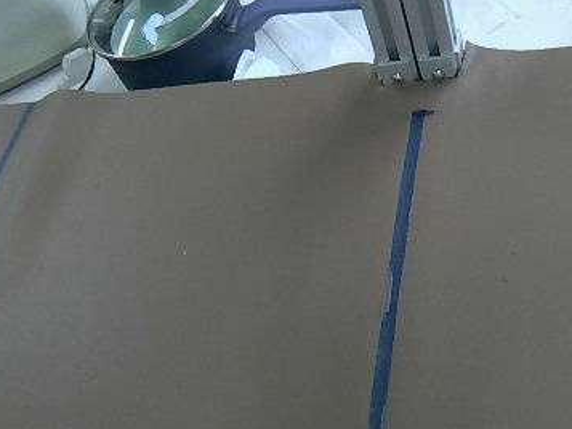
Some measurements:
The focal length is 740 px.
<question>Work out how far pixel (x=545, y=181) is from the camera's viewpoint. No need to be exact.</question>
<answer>51 centimetres.</answer>
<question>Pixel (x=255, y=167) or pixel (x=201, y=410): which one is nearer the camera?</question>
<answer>Pixel (x=201, y=410).</answer>
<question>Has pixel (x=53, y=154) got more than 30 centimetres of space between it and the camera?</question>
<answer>Yes.</answer>
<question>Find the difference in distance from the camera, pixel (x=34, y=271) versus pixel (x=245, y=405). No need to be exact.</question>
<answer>15 centimetres.</answer>
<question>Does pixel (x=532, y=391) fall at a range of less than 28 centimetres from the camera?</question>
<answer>No.</answer>
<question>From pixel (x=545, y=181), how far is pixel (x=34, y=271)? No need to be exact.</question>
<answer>41 centimetres.</answer>
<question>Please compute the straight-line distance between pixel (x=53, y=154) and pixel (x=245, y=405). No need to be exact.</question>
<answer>35 centimetres.</answer>
